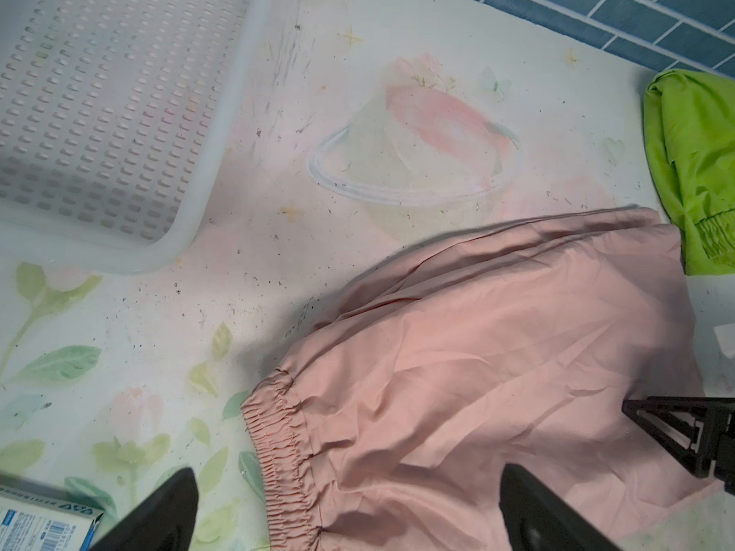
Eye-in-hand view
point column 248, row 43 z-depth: 21.6 centimeters
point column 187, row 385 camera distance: 24.8 centimeters
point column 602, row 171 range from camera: 46.8 centimeters
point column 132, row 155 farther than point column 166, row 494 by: 20.1 centimeters
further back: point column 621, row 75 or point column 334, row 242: Point column 621, row 75
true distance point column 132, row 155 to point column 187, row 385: 19.9 centimeters
